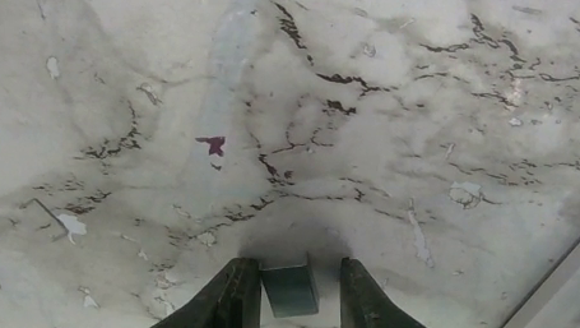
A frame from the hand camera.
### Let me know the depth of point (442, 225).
The range from the camera to point (442, 225) is 13.9 cm.

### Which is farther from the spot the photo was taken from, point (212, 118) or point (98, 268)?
When point (212, 118) and point (98, 268) are compared by camera distance, the farther is point (98, 268).

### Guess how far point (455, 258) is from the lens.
Point (455, 258) appears at a camera distance of 14.5 cm.

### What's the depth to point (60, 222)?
The camera is separated from point (60, 222) by 14.7 cm.

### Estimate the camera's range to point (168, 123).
Point (168, 123) lies at roughly 13.0 cm from the camera.

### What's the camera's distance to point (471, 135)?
In this image, the depth of point (471, 135) is roughly 12.6 cm.

